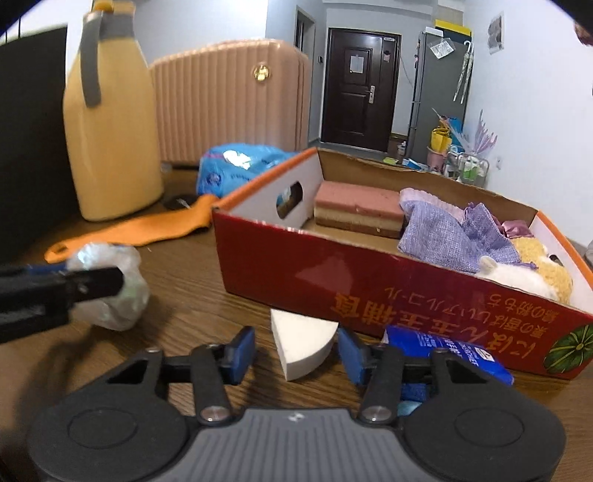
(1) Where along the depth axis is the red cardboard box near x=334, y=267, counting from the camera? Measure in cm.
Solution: 16.2 centimeters
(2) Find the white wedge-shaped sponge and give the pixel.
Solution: x=302, y=343
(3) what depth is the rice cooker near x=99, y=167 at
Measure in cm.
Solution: The camera can't see the rice cooker from here.
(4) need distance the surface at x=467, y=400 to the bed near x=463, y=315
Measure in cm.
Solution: There isn't a bed in this view.
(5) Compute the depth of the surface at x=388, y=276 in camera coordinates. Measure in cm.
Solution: 15.1 centimeters
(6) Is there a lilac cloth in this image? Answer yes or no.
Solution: yes
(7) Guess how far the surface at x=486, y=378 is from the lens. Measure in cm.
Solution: 6.2 centimeters
